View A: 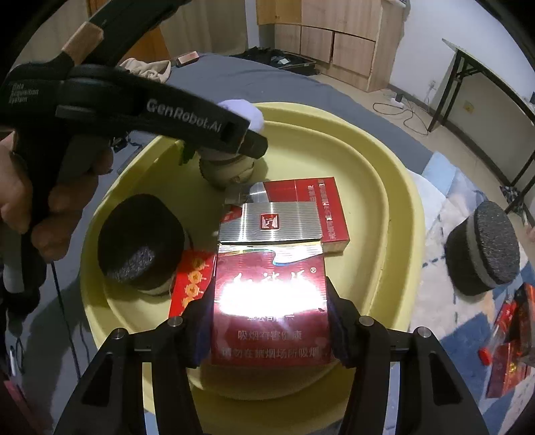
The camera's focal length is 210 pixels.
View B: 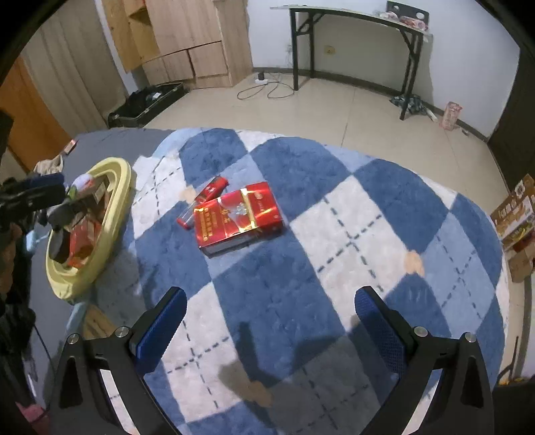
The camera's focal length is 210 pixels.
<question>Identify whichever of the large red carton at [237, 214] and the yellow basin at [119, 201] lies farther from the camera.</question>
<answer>yellow basin</answer>
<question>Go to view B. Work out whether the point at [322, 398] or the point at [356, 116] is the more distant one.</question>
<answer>point at [356, 116]</answer>
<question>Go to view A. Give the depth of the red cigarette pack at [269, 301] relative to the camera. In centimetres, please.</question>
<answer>9.4</answer>
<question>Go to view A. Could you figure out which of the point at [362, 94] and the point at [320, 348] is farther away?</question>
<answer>point at [362, 94]</answer>
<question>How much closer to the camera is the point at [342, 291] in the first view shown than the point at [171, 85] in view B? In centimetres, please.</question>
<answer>129.1</answer>
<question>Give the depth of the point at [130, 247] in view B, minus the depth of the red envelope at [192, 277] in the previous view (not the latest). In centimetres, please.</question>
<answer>10.6</answer>
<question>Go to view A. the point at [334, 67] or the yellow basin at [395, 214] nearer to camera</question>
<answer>yellow basin at [395, 214]</answer>
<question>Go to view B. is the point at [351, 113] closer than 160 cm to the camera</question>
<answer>yes</answer>
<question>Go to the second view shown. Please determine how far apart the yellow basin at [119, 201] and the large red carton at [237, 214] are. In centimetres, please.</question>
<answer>19.3</answer>
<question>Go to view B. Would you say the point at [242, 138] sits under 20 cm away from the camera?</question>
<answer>no</answer>
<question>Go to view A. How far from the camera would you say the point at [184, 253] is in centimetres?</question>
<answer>13.2</answer>
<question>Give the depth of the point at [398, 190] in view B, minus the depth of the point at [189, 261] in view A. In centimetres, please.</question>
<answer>8.0</answer>
